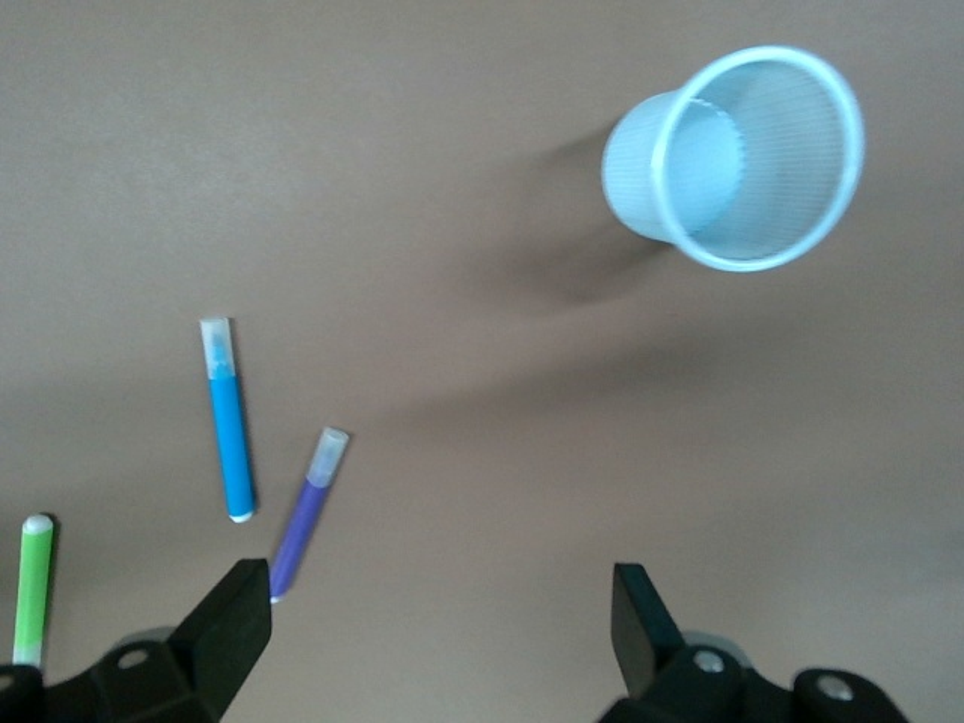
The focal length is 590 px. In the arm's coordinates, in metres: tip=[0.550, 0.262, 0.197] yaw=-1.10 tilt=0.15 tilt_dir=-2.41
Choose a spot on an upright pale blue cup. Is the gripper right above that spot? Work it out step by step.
Upright pale blue cup: pixel (737, 158)
Where the gripper would land: (451, 372)
Gap right in the picture ≈ 0.166 m
Gap up in the picture ≈ 0.126 m
Picture right, in the arm's axes = (cos(yaw), sin(yaw)) = (cos(-1.10), sin(-1.10)) = (0.454, -0.891)
Picture up, in the arm's axes = (-sin(yaw), cos(yaw)) = (0.891, 0.454)
Move = gap right · picture right + gap up · picture up = 0.166 · (0.454, -0.891) + 0.126 · (0.891, 0.454) = (0.188, -0.091) m
Goal = tip + move = (0.550, 0.262) + (0.188, -0.091) = (0.738, 0.171) m
Distance to move = √(0.188² + (-0.091)²) = 0.209 m
Lined up (within 0.02 m)? 0.209 ≥ 0.02, so no
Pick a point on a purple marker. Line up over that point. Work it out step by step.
Purple marker: pixel (308, 512)
Where the gripper would land: (451, 372)
Gap right in the picture ≈ -0.096 m
Gap up in the picture ≈ -0.091 m
Picture right, in the arm's axes = (cos(yaw), sin(yaw)) = (cos(-1.10), sin(-1.10)) = (0.454, -0.891)
Picture up, in the arm's axes = (-sin(yaw), cos(yaw)) = (0.891, 0.454)
Move = gap right · picture right + gap up · picture up = -0.096 · (0.454, -0.891) + (-0.091) · (0.891, 0.454) = (-0.125, 0.044) m
Goal = tip + move = (0.550, 0.262) + (-0.125, 0.044) = (0.425, 0.306) m
Distance to move = √((-0.125)² + 0.044²) = 0.133 m
Lined up before moving (within 0.02 m)? 0.133 ≥ 0.02, so no
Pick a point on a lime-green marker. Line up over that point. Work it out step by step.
Lime-green marker: pixel (29, 588)
Where the gripper would land: (451, 372)
Gap right in the picture ≈ -0.283 m
Gap up in the picture ≈ -0.141 m
Picture right, in the arm's axes = (cos(yaw), sin(yaw)) = (cos(-1.10), sin(-1.10)) = (0.454, -0.891)
Picture up, in the arm's axes = (-sin(yaw), cos(yaw)) = (0.891, 0.454)
Move = gap right · picture right + gap up · picture up = -0.283 · (0.454, -0.891) + (-0.141) · (0.891, 0.454) = (-0.254, 0.188) m
Goal = tip + move = (0.550, 0.262) + (-0.254, 0.188) = (0.296, 0.450) m
Distance to move = √((-0.254)² + 0.188²) = 0.316 m
Lined up before moving (within 0.02 m)? 0.316 ≥ 0.02, so no
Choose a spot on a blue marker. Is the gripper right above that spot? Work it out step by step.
Blue marker: pixel (226, 420)
Where the gripper would land: (451, 372)
Gap right in the picture ≈ -0.138 m
Gap up in the picture ≈ -0.025 m
Picture right, in the arm's axes = (cos(yaw), sin(yaw)) = (cos(-1.10), sin(-1.10)) = (0.454, -0.891)
Picture up, in the arm's axes = (-sin(yaw), cos(yaw)) = (0.891, 0.454)
Move = gap right · picture right + gap up · picture up = -0.138 · (0.454, -0.891) + (-0.025) · (0.891, 0.454) = (-0.085, 0.112) m
Goal = tip + move = (0.550, 0.262) + (-0.085, 0.112) = (0.465, 0.374) m
Distance to move = √((-0.085)² + 0.112²) = 0.141 m
Lined up (within 0.02 m)? 0.141 ≥ 0.02, so no
